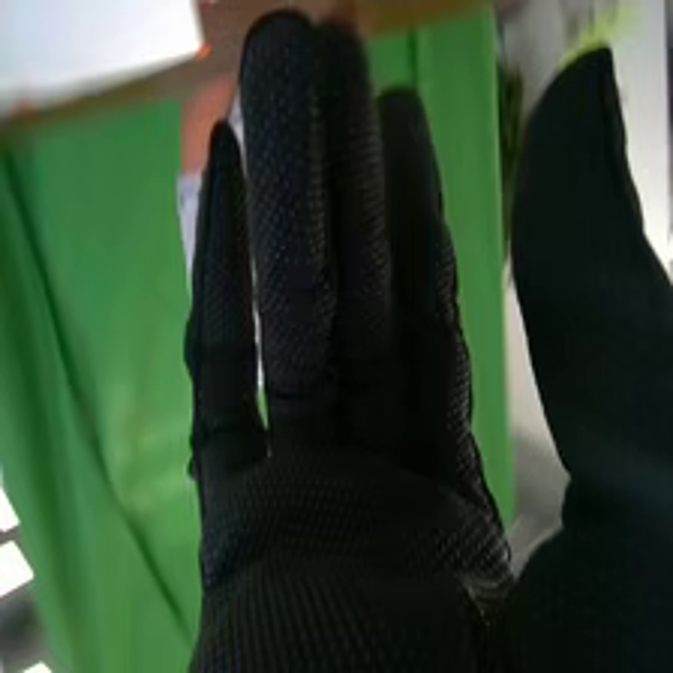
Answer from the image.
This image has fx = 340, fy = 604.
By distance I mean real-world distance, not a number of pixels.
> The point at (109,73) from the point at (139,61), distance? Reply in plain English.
The real-world distance between the point at (109,73) and the point at (139,61) is approximately 2.5 centimeters.
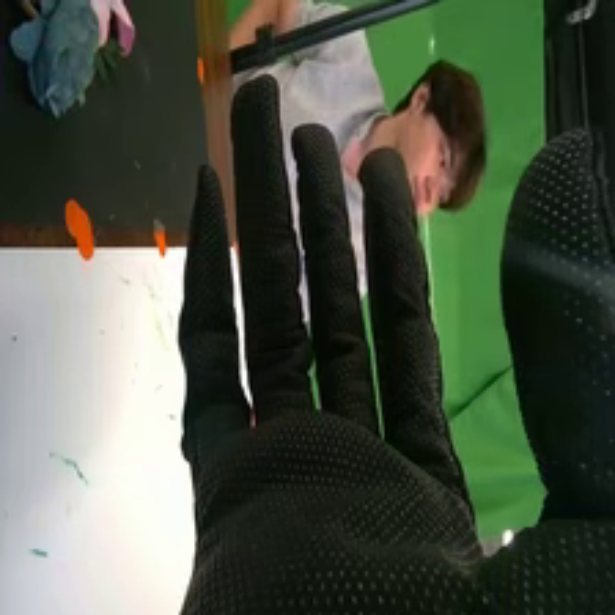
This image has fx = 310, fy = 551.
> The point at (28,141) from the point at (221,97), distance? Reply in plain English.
The real-world distance between the point at (28,141) and the point at (221,97) is approximately 33.1 centimeters.
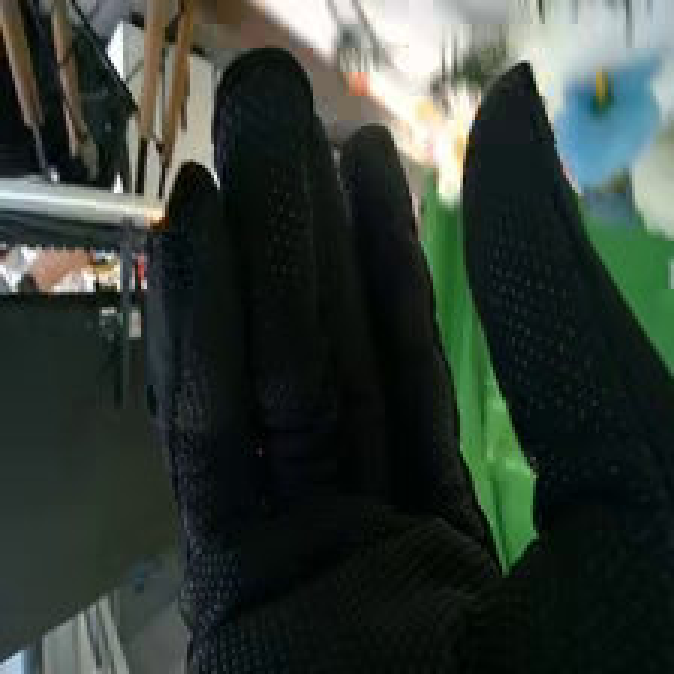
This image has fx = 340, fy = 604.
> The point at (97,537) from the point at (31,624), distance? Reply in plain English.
The real-world distance between the point at (97,537) and the point at (31,624) is approximately 14.2 centimeters.
